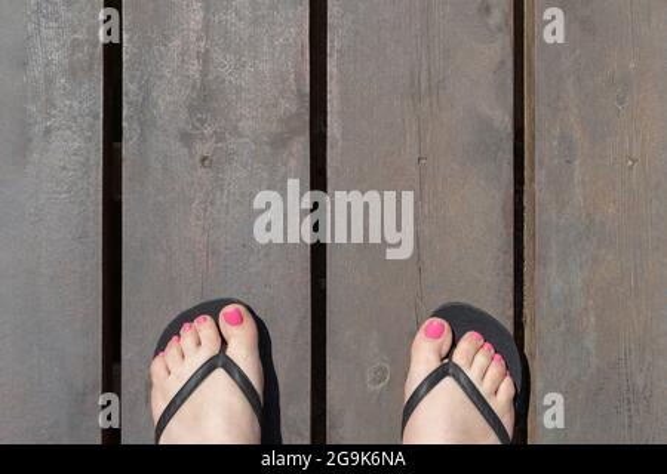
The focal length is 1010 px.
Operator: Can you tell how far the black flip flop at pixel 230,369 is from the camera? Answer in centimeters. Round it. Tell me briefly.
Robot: The camera sees the black flip flop at pixel 230,369 at a depth of 84 centimeters.
